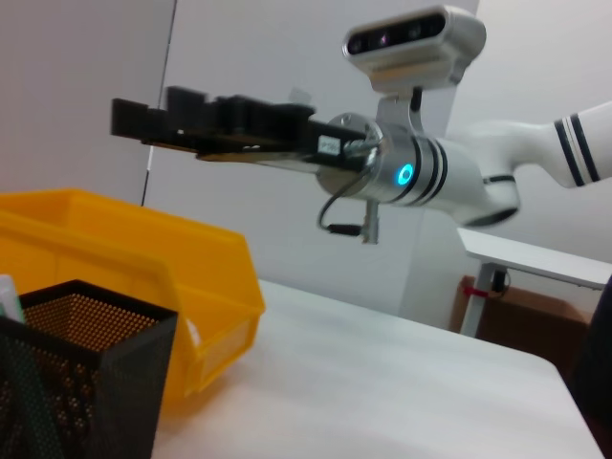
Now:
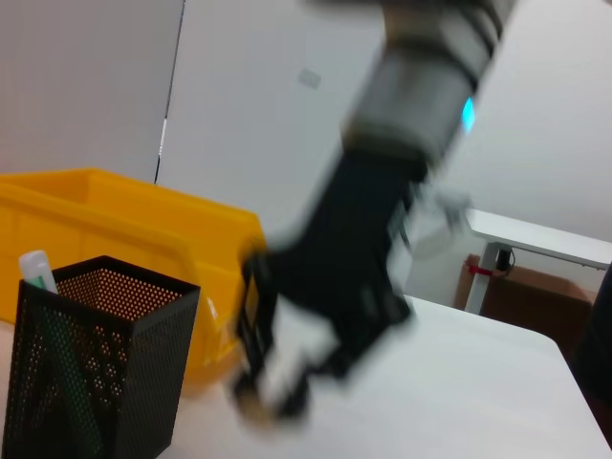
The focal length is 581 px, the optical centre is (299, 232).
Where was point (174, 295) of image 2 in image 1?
[150, 321]
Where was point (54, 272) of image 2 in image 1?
[21, 297]
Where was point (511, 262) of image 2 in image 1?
[506, 283]
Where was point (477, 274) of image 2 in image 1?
[472, 296]
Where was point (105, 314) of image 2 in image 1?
[73, 343]
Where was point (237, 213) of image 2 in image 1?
[222, 234]
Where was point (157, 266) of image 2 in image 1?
[135, 290]
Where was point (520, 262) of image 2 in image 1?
[515, 283]
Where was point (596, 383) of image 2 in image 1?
[594, 407]
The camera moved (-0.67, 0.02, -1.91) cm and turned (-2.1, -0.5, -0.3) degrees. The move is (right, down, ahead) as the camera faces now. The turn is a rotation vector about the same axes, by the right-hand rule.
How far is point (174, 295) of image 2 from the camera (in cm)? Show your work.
In image 1: (150, 321)
Lens distortion: small
Corrected for the turn = (150, 321) rotated by (2.1, 0.5, 0.3) degrees = (156, 298)
Parallax in x = 156 - 174 = -18 px
Pixels from centre = 156 - 299 = -143 px
Depth = (focal length * move right - pixels from centre * move ahead) / parallax = (581 * (-0.67) - (-143) * (-1.91)) / (-18) = (-389.27 - 273.13) / (-18) = -662.4 / (-18) = 36.8 cm
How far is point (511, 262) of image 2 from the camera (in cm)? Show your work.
In image 1: (506, 283)
Lens distortion: small
Corrected for the turn = (506, 283) rotated by (2.1, 0.5, 0.3) degrees = (511, 263)
Parallax in y = 263 - 262 = 1 px, too small to triangulate
Estimated depth ~ 223.7 cm
